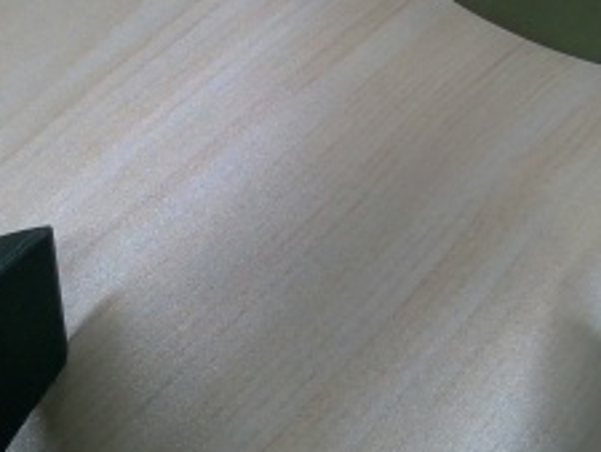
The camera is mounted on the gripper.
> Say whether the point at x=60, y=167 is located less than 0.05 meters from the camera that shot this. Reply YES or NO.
NO
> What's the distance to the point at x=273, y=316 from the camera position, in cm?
about 10.1 centimeters
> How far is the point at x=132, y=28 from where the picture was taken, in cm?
about 12.8 centimeters
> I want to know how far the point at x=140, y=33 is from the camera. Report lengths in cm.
about 12.7 centimeters
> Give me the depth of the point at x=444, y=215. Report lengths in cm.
about 10.9 centimeters
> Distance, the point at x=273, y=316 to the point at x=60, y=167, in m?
about 0.052 meters
